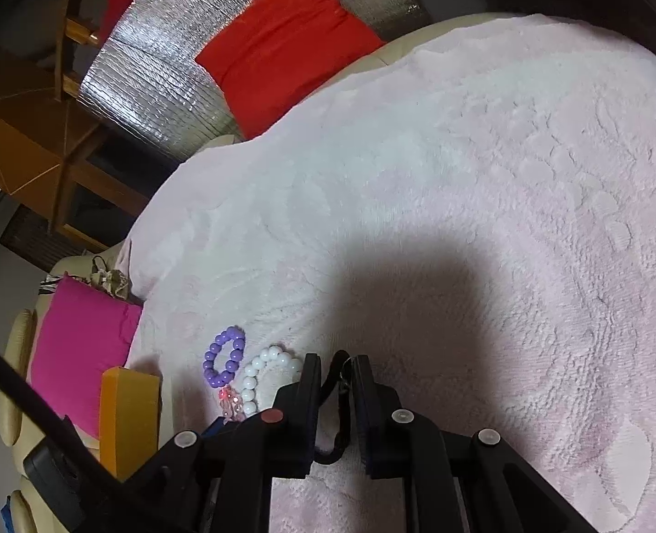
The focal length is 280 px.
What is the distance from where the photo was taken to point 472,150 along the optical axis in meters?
0.161

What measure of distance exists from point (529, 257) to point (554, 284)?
0.75 inches

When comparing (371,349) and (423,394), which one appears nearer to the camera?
(423,394)

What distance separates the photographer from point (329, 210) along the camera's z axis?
0.723 ft

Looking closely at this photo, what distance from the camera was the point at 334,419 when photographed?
13.6cm

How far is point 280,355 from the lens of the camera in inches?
7.08

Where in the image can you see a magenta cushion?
(81,345)

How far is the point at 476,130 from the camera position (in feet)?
0.540

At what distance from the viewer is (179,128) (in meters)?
0.820

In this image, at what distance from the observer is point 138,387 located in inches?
10.94

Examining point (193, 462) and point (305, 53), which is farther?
point (305, 53)

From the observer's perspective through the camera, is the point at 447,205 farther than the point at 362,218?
No

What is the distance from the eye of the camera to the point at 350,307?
0.546ft

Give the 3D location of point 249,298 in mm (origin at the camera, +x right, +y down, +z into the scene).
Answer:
(-69, 27, 241)

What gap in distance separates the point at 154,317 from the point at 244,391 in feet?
1.169

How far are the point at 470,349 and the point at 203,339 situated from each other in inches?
9.94

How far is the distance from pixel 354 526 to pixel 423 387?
3.38 inches

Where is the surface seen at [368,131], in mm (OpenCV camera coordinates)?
(37, -128, 242)
